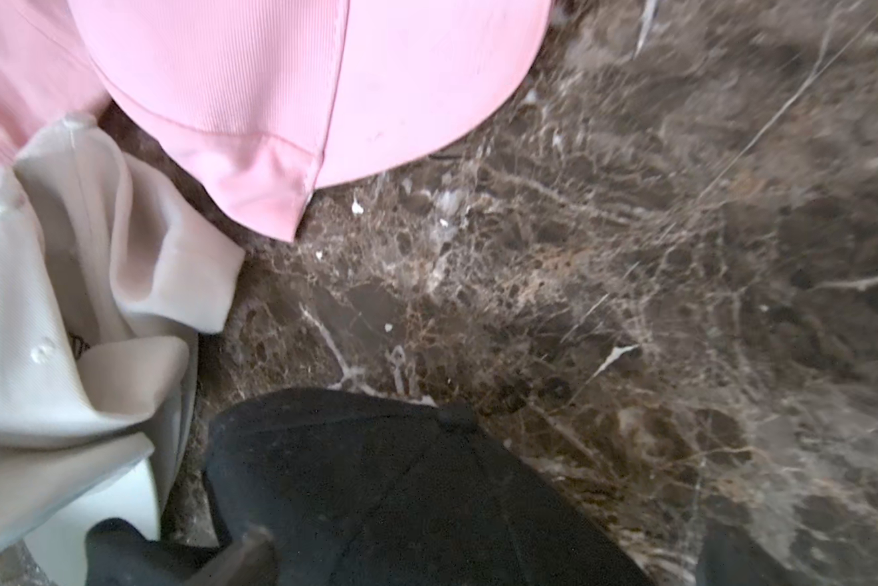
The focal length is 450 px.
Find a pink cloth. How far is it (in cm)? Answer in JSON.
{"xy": [309, 58], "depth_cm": 17.9}
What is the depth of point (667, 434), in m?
0.15
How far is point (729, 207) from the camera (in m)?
0.15
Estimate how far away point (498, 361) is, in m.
0.18
